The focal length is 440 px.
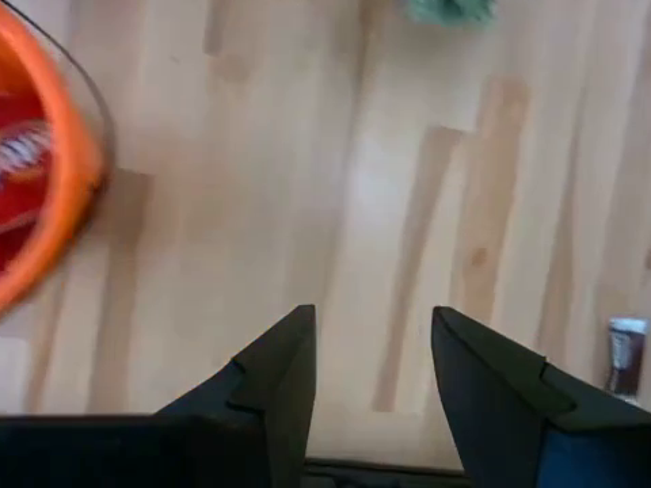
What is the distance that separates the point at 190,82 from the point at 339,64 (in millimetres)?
113

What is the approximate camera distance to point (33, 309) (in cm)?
32.3

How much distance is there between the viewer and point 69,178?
7.83 inches

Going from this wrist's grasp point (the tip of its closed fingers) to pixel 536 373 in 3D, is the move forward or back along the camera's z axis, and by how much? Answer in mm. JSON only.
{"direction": "back", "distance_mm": 39}

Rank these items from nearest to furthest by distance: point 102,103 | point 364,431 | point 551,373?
point 551,373
point 102,103
point 364,431

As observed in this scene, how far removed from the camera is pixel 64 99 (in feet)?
0.646

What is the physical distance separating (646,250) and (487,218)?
0.497 ft

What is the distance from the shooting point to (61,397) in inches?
12.95

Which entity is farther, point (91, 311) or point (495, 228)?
point (495, 228)

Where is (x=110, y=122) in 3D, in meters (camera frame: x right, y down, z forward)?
(-0.156, -0.088, 0.323)

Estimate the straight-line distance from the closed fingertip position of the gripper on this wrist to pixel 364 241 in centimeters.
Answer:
24.1

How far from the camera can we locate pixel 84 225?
32.4cm

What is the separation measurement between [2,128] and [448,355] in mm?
279

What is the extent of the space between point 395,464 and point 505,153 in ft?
0.893

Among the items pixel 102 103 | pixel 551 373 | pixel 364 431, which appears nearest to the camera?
pixel 551 373

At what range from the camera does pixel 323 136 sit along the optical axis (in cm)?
34.0

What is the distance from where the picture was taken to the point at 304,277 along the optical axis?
0.344 metres

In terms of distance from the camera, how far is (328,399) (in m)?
0.351

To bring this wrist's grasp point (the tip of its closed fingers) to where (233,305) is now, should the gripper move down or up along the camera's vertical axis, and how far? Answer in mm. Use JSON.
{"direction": "down", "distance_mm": 27}

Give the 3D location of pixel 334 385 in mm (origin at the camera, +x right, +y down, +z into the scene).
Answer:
(7, 114, 351)

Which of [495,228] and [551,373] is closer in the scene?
[551,373]

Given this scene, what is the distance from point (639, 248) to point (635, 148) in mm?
87

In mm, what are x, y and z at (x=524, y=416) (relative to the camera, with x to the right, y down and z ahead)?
(29, 26, 64)

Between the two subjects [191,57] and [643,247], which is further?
[643,247]

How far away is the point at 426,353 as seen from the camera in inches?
14.10

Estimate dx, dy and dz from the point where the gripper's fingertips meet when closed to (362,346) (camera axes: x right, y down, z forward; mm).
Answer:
(17, 62, 243)

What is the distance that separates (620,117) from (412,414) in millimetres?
307
